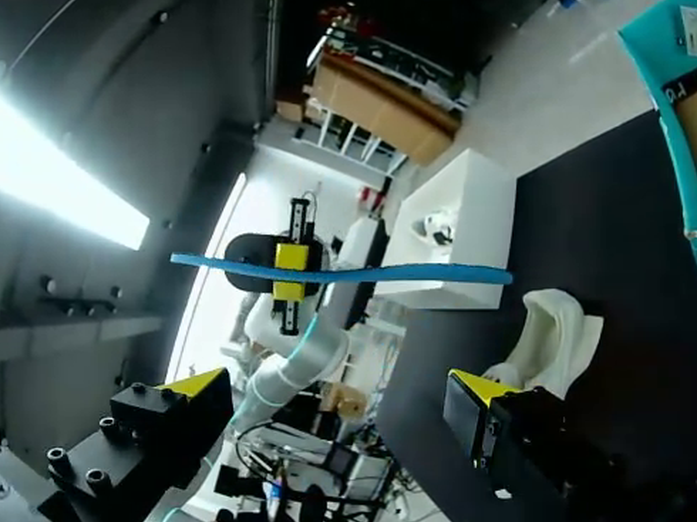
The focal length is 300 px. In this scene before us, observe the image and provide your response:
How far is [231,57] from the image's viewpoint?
3.20m

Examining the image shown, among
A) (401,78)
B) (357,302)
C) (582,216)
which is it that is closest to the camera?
(582,216)

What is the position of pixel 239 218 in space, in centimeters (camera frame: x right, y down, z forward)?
(-180.5, -71.9, 476.1)

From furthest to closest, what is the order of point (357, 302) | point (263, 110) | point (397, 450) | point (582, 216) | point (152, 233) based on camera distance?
point (263, 110) > point (152, 233) > point (357, 302) > point (397, 450) > point (582, 216)

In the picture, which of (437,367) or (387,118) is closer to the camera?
(437,367)

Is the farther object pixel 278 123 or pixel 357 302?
pixel 278 123

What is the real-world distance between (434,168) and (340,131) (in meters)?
2.06

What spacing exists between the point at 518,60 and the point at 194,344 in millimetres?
5768

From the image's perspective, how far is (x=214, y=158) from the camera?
15.402ft

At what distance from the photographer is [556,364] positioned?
0.27 metres

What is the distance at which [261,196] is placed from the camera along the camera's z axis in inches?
191.16

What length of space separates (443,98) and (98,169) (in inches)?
149.42

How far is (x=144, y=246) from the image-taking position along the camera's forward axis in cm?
370.8

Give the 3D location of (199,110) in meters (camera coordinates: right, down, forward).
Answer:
(-2.179, -2.252, 3.671)

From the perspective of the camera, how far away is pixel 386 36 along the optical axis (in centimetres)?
271.3

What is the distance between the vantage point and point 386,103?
9.909ft

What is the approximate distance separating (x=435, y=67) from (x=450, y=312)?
10.779 feet

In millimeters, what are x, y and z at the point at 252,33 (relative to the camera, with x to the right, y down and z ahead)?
(-1186, -2894, 2868)

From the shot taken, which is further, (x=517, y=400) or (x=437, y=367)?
(x=437, y=367)

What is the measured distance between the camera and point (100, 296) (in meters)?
2.80

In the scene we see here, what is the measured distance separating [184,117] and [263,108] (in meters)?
1.62

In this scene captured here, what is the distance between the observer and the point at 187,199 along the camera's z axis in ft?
14.90

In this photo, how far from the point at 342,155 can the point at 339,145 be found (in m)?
0.19
